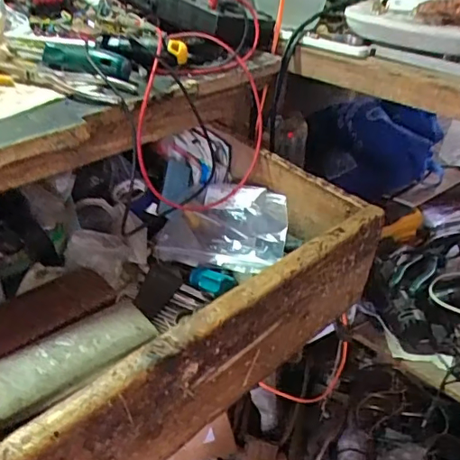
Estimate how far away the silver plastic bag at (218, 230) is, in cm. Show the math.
Edges: (156, 235), (287, 235)
True span ≈ 14.3 cm
Span in pixels = 287 − 156 = 131 px
Focal length ≈ 530 px
Distance = focal length × true span ÷ span in pixels = 530 × 14.3 ÷ 131 = 57.9 cm
